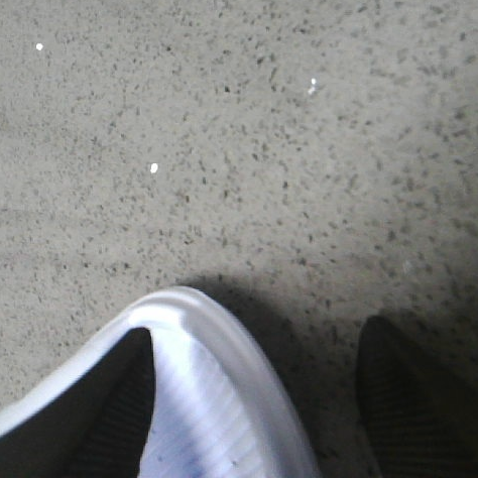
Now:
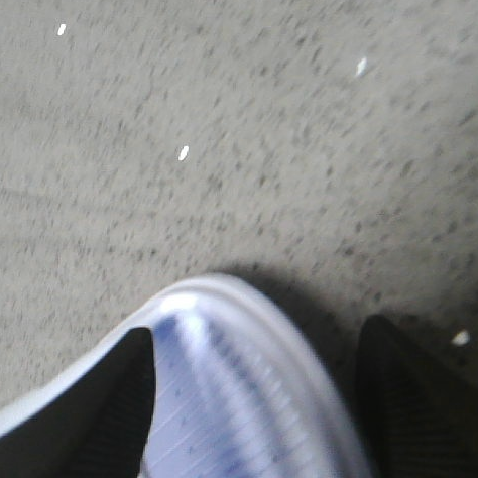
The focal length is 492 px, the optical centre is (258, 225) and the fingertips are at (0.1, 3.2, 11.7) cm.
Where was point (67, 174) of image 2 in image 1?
[44, 190]
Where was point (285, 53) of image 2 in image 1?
[247, 72]
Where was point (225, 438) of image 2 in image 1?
[190, 446]
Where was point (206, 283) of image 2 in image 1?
[174, 296]
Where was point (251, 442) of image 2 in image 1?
[212, 450]
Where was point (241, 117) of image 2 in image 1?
[206, 134]
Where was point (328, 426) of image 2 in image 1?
[274, 430]
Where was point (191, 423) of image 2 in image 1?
[160, 431]
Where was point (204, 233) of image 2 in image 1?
[172, 246]
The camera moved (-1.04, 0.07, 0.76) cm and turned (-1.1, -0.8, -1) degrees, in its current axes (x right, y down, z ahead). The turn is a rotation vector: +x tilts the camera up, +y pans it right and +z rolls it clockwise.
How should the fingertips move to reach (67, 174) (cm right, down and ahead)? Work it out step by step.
Same point in image 1: (44, 190)
Lens distortion: small
With the camera's turn undone = (44, 190) rotated by (1.1, 0.8, 1) degrees = (53, 177)
Disparity in x = 53 - 67 = -14 px
Pixels from centre = 53 - 258 = -205 px
Depth = (focal length * move right - pixels from centre * move ahead) / disparity = (492 * (-1.04) - (-205) * 0.76) / (-14) = (-511.68 - (-155.8)) / (-14) = -355.88 / (-14) = 25.4 cm
Right of the camera = (x - centre x) * depth / focal length = (67 - 258) * 25.4 / 492 = -9.9 cm
Down from the camera = (y - centre y) * depth / focal length = (174 - 225) * 25.4 / 492 = -2.6 cm
From the fingertips = (right, down, depth) - fingertips = (-9.9, -2.6, 25.4) - (0.1, 3.2, 11.7) = (-10.0, -5.8, 13.7) cm
Between the fingers? no
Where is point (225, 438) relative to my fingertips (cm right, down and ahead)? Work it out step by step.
Same point in image 1: (190, 446)
Lens distortion: small
With the camera's turn undone = (190, 446) rotated by (1.1, 0.8, 1) degrees = (194, 433)
Disparity in x = 194 - 225 = -31 px
Pixels from centre = 194 - 258 = -64 px
Depth = (focal length * move right - pixels from centre * move ahead) / disparity = (492 * (-1.04) - (-64) * 0.76) / (-31) = (-511.68 - (-48.64)) / (-31) = -463.04 / (-31) = 14.9 cm
Right of the camera = (x - centre x) * depth / focal length = (225 - 258) * 14.9 / 492 = -1.0 cm
Down from the camera = (y - centre y) * depth / focal length = (438 - 225) * 14.9 / 492 = 6.5 cm
From the fingertips = (right, down, depth) - fingertips = (-1.0, 6.5, 14.9) - (0.1, 3.2, 11.7) = (-1.1, 3.3, 3.2) cm
Between the fingers? no
